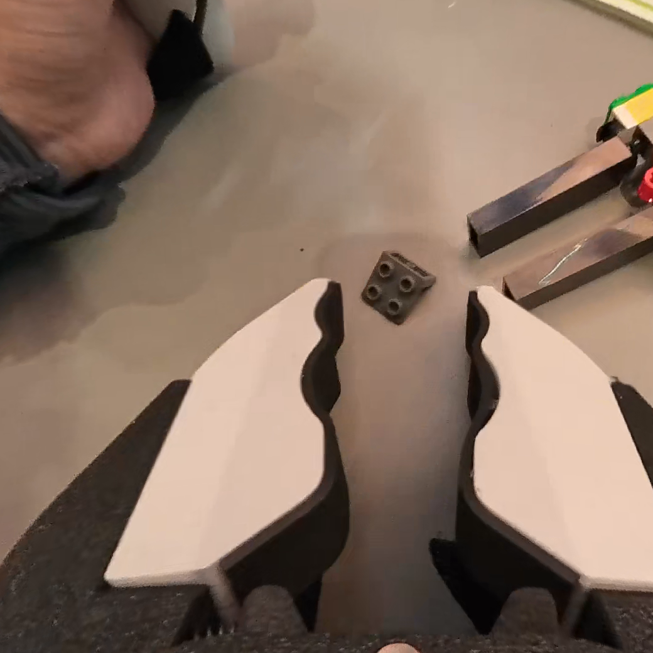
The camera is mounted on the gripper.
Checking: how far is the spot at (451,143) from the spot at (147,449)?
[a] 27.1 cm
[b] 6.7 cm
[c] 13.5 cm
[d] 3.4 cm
[c]

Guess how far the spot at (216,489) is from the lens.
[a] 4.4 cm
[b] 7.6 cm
[b]

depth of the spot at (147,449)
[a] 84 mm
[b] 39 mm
[a]

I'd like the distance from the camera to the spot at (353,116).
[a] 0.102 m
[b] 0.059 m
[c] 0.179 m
[c]

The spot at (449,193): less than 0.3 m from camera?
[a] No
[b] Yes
[b]

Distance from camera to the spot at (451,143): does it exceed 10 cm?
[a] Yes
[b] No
[a]

